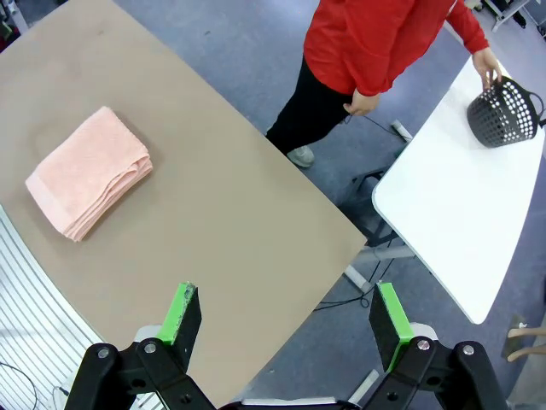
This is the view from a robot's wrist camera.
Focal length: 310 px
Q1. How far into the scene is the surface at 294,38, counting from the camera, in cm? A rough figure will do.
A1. approximately 189 centimeters

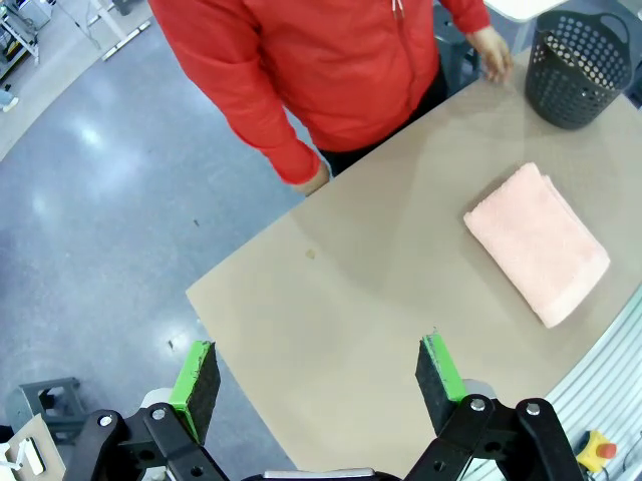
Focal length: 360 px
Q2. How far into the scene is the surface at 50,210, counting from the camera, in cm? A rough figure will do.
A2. approximately 201 centimeters

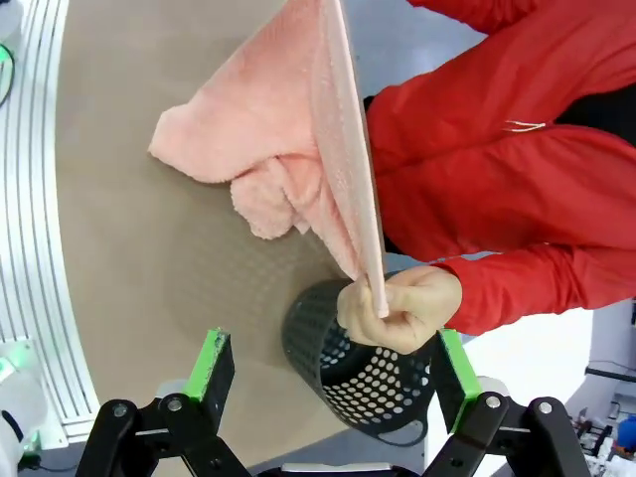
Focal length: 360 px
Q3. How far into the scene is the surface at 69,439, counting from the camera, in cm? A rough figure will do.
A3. approximately 54 centimeters

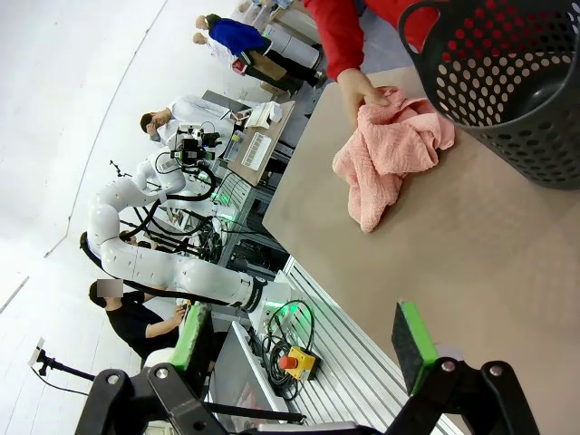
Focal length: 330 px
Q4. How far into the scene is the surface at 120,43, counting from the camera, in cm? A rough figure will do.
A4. approximately 293 centimeters

